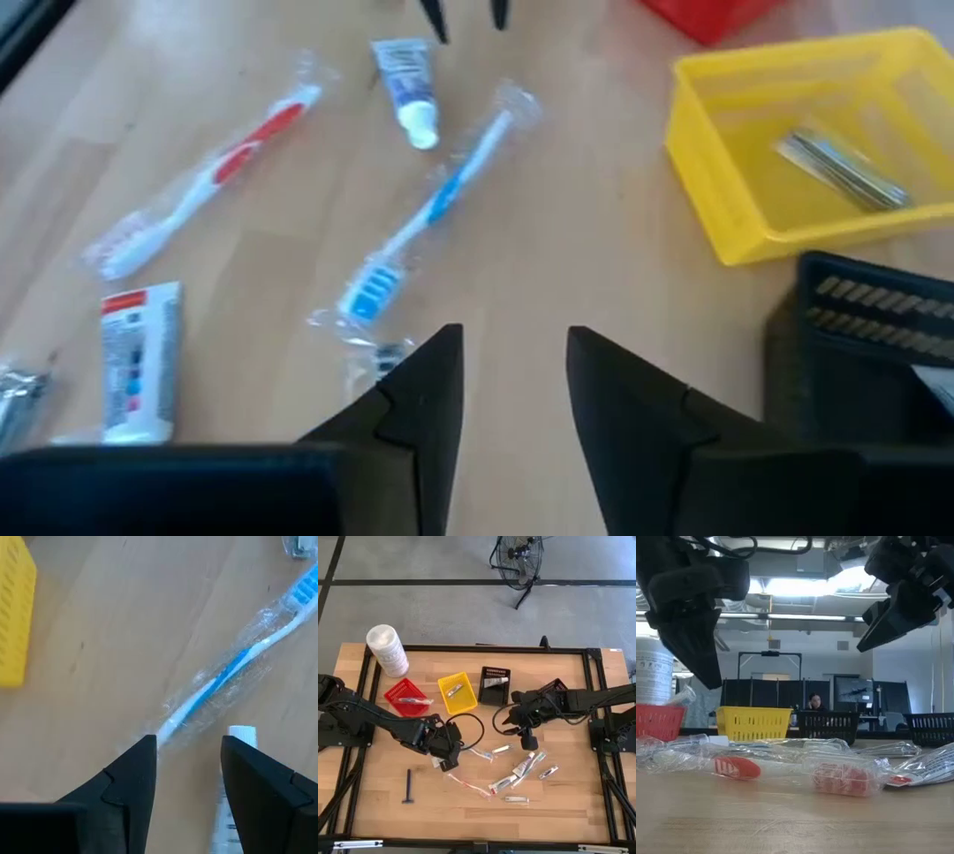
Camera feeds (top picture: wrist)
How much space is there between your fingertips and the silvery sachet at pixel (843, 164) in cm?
29.4 centimeters
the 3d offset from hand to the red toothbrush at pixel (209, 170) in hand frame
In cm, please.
left 16.2 centimeters, up 1.1 centimeters, forward 17.9 centimeters
